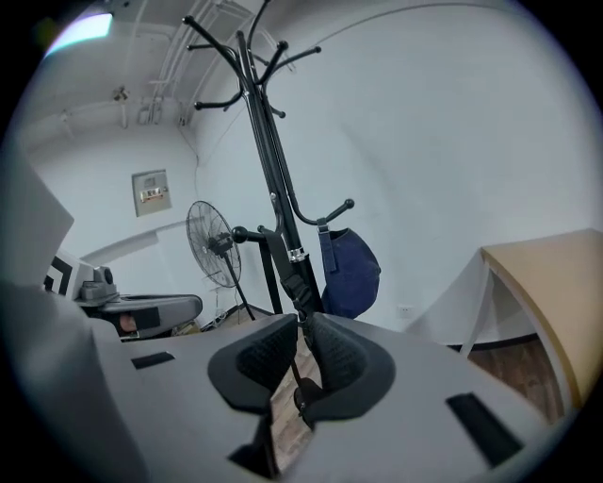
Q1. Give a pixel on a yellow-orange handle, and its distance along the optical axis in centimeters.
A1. No yellow-orange handle in this image

Q2. Is a coat rack in the frame?
A2. Yes

Q3. I'm checking: the spot at pixel (413, 306) further than 200 cm from the camera?
A3. No

Q4. Is the spot at pixel (260, 273) less than 300 cm away from where the picture was taken?
A4. Yes

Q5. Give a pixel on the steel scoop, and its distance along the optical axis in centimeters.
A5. Not in frame

